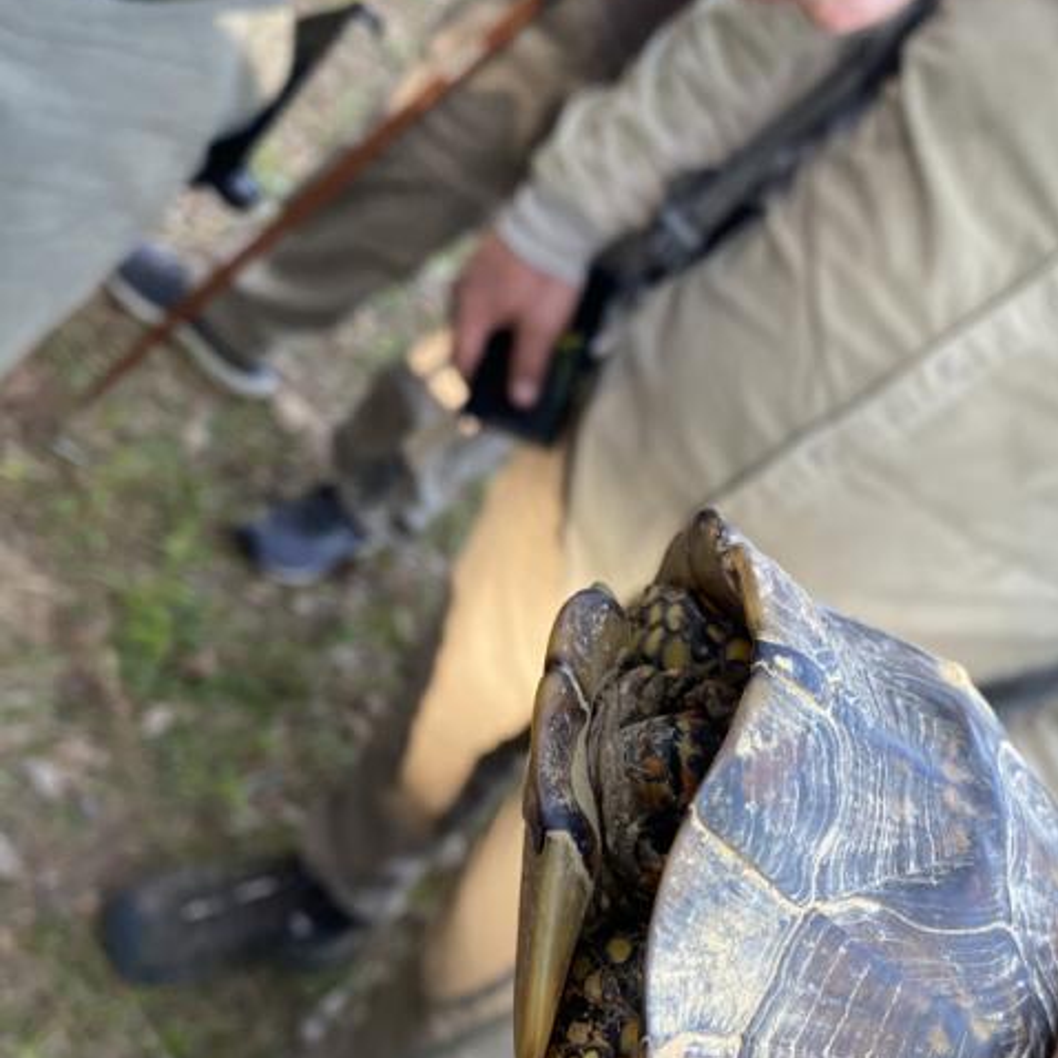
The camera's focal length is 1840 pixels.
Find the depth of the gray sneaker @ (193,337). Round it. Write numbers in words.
two hundred thirty-six centimetres

